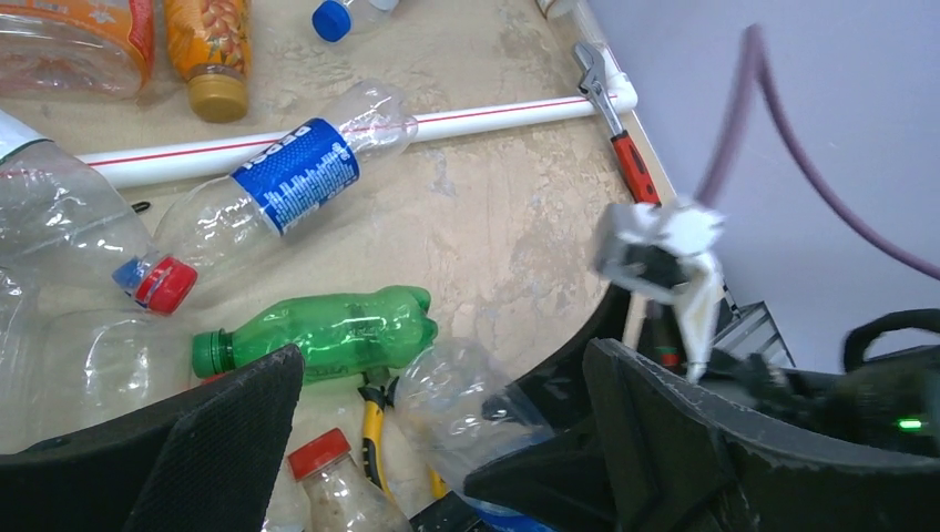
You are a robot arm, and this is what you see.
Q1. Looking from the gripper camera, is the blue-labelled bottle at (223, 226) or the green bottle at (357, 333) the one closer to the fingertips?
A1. green bottle

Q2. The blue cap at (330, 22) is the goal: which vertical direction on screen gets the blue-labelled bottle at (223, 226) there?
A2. up

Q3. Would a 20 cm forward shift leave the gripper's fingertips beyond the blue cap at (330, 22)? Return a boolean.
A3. false

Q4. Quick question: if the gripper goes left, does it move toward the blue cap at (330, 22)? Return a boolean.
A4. true

